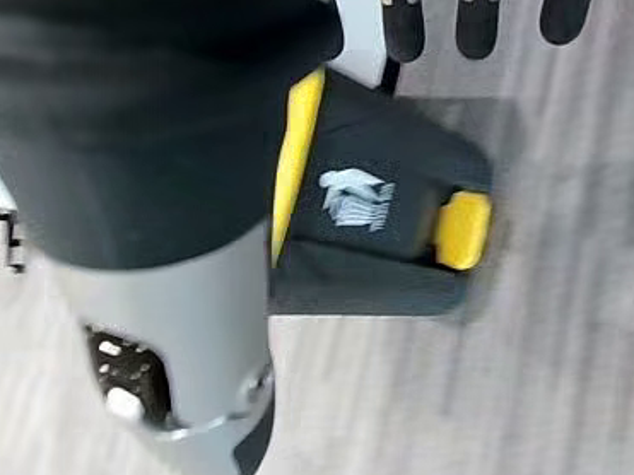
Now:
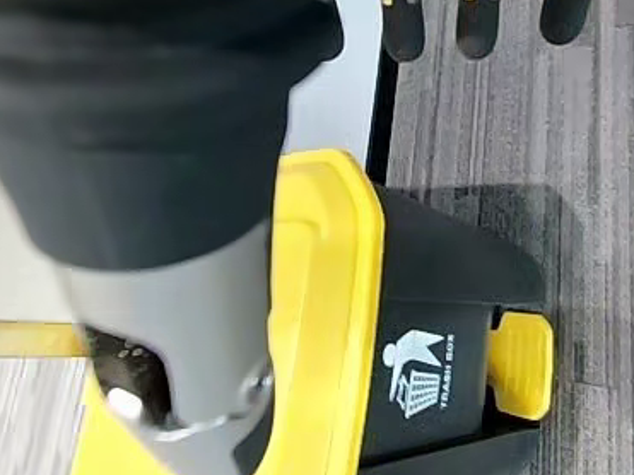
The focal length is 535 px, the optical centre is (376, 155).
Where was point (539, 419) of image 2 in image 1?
[466, 269]
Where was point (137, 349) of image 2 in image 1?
on the gripper
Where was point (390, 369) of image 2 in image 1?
[325, 189]
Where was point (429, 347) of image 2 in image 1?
[369, 185]
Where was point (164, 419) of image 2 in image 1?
on the gripper
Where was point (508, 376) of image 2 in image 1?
[447, 238]
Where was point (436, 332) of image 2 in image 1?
[377, 176]
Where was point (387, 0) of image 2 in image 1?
on the gripper
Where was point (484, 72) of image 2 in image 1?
hidden
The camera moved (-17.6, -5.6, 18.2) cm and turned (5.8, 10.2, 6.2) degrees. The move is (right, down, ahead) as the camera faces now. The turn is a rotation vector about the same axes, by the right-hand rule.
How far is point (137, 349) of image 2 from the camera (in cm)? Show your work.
Same point in image 1: it moves with the camera, so can't triangulate
Estimated depth ≈ 7.6 cm
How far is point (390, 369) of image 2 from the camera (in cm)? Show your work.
Same point in image 1: (325, 189)
Lens distortion: small
Corrected for the turn = (325, 189) rotated by (-5.8, -10.2, -6.2) degrees = (232, 257)
Shift in x = 232 − 390 = -158 px
Pixels from centre = 232 − 376 = -144 px
Depth = (focal length × move right − pixels from centre × move ahead) / shift = (535 × (-17.6) − (-144) × 18.2) / (-158) = (-9416 − (-2620.8)) / (-158) = -6795.2 / (-158) = 43.0 cm
